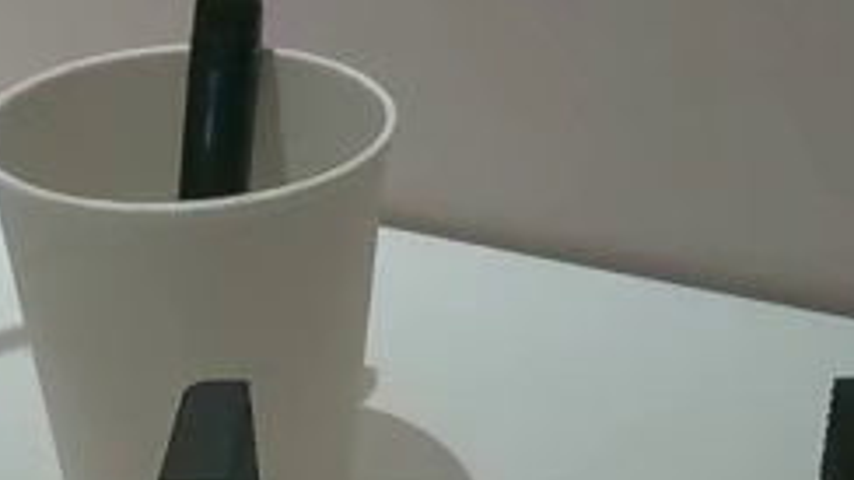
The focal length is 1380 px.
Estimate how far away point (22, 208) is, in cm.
25.7
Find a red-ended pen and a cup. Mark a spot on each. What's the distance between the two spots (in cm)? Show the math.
Red-ended pen: at (225, 12), depth ≈ 31.3 cm
Cup: at (155, 292), depth ≈ 25.7 cm
Difference across the image ≈ 5.7 cm
Depth difference = 31.3 - 25.7 = 5.6 cm
Distance = √(difference across the image² + depth difference²) = √(5.7² + 5.6²) = 8.0 cm
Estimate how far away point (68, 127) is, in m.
0.310
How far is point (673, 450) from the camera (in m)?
0.371
